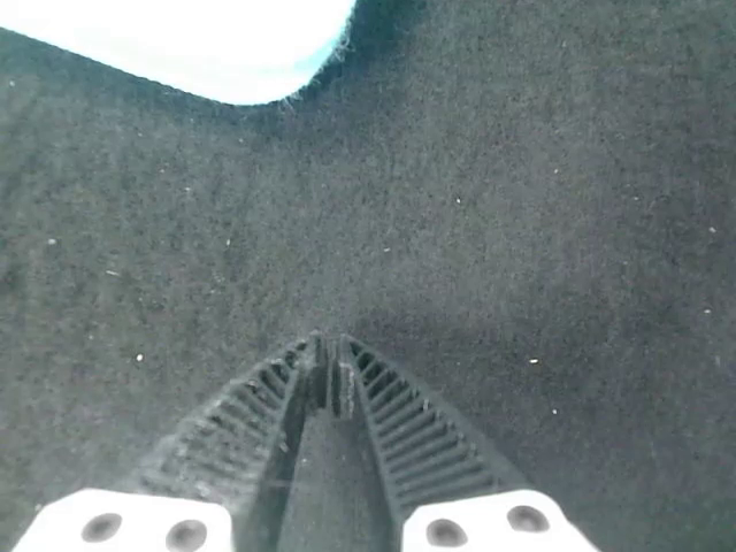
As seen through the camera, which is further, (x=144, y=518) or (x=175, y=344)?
(x=175, y=344)

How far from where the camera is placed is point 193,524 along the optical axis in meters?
0.073

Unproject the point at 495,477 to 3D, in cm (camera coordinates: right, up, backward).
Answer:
(2.2, -3.4, -8.6)

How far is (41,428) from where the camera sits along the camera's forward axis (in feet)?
0.453

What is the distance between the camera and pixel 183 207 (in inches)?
5.55

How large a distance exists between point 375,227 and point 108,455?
93 mm

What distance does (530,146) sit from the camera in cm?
14.2

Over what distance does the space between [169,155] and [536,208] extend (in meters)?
0.100

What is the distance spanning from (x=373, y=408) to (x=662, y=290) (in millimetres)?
89

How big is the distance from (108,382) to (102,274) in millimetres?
29

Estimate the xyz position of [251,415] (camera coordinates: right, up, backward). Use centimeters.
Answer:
(-2.0, -2.7, -9.7)

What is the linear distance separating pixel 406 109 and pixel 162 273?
0.261 feet

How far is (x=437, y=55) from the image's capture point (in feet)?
0.472

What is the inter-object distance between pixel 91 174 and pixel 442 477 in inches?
4.68

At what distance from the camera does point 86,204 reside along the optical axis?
0.141m

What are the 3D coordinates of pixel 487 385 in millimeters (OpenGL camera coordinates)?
(33, -31, -139)

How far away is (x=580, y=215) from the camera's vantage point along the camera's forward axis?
14.1 cm

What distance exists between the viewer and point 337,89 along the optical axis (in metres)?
0.143

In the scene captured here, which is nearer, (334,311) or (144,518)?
(144,518)

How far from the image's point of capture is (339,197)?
141 mm

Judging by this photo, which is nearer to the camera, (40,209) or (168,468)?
(168,468)
